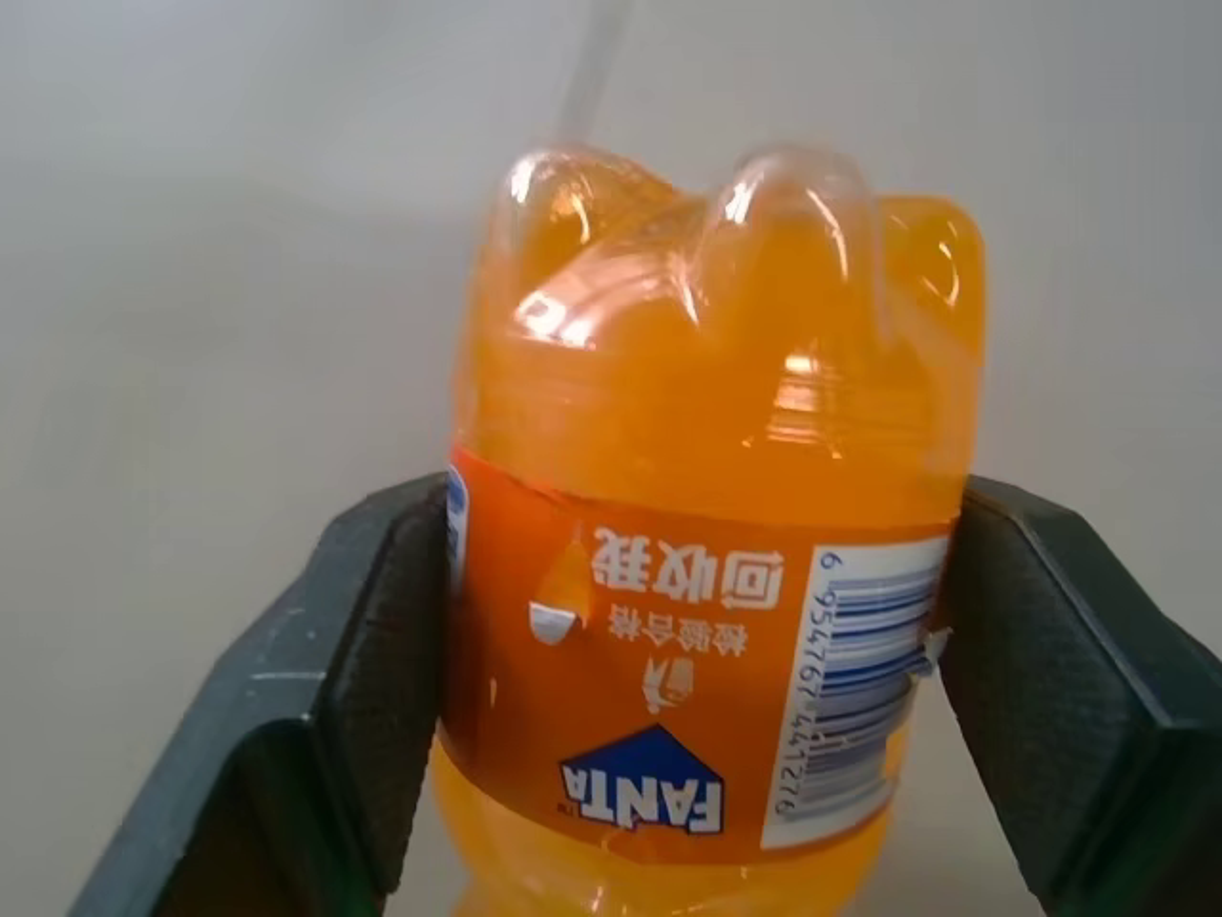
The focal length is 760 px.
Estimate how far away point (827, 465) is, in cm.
7.1
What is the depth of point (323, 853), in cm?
6.3
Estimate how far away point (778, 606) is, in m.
0.070
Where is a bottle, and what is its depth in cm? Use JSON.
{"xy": [715, 392], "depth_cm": 7.0}
